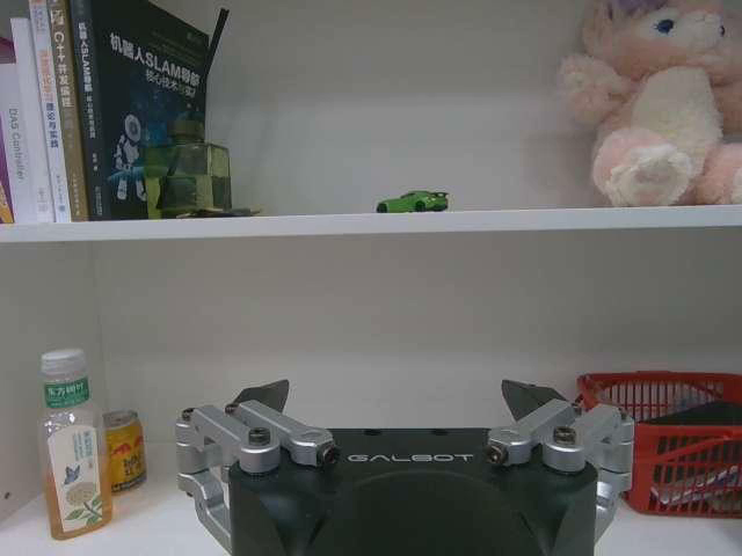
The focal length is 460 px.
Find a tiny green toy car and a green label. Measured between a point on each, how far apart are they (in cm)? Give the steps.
Tiny green toy car: at (419, 202), depth ≈ 47.4 cm
Green label: at (65, 394), depth ≈ 49.0 cm
Difference across the image ≈ 43.1 cm
Depth difference = 49.0 − 47.4 = 1.6 cm
Total distance = √(difference across the image² + depth difference²) = √(43.1² + 1.6²) = 43.1 cm
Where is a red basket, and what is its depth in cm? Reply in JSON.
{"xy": [686, 466], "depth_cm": 48.9}
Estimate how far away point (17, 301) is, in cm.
55.4
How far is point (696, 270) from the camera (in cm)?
62.7
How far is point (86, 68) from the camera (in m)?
0.465
